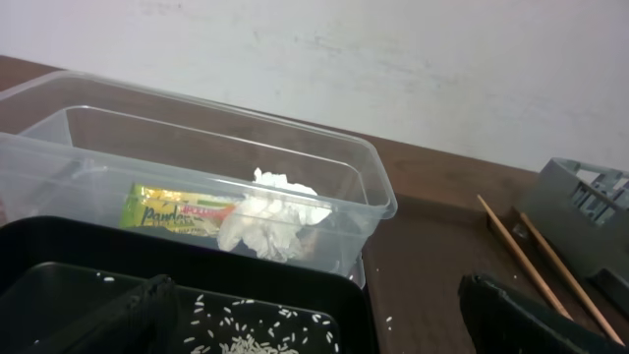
the surface at x=65, y=101 → the surface at x=240, y=319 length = 10.3 in
the surface at x=13, y=203 → the surface at x=367, y=89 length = 20.1 in
the surface at x=436, y=191 → the surface at x=102, y=145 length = 18.4 in
